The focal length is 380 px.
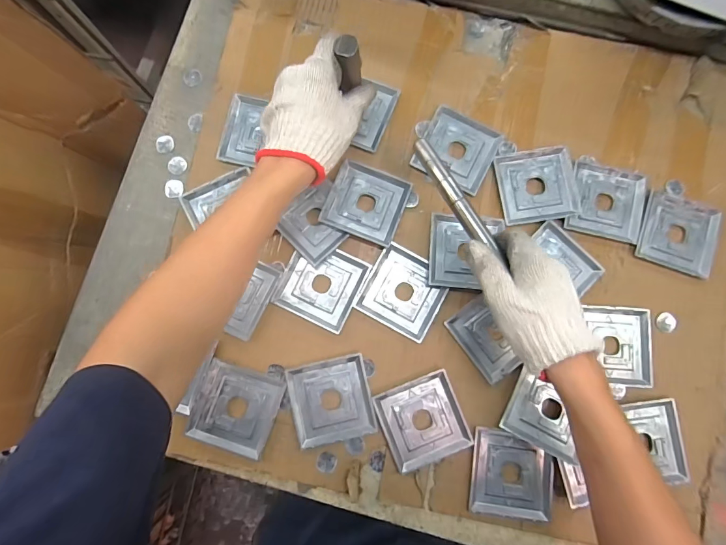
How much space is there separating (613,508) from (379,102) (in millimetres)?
478

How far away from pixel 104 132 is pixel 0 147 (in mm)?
134

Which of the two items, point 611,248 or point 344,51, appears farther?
point 611,248

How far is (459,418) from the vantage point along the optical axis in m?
0.428

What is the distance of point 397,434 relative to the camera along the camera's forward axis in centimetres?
42.6

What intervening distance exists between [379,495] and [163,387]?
10.85 inches

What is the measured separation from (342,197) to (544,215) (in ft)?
0.805

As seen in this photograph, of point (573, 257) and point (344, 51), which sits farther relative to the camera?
point (573, 257)

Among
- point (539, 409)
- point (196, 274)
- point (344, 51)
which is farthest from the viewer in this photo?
point (539, 409)

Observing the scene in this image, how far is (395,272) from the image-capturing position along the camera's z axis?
1.478 feet

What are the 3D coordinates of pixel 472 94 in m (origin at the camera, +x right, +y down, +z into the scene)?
(0.140, -0.228, 0.487)

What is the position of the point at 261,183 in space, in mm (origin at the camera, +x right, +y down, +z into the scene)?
(-92, -80, 342)

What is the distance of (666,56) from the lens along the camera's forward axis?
0.494 metres

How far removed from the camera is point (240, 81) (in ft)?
1.598

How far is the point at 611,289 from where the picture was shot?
45.4 centimetres

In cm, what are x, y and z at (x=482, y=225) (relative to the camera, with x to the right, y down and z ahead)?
(11.9, -4.6, 37.7)

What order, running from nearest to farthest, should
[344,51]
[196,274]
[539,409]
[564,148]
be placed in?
[196,274]
[344,51]
[539,409]
[564,148]

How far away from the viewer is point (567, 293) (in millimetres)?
325

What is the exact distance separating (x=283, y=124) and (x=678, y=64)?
518 millimetres

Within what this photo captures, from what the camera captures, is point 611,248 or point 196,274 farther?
point 611,248

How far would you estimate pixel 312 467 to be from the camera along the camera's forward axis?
42.6 cm

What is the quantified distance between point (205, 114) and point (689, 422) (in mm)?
677

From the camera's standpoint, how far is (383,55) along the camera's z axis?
49.1cm
